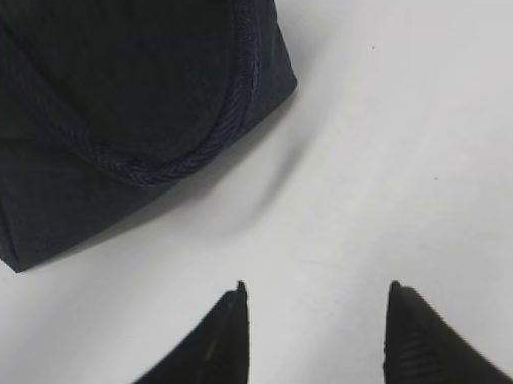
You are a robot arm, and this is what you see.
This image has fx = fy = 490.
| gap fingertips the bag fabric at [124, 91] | 0.15 m. |
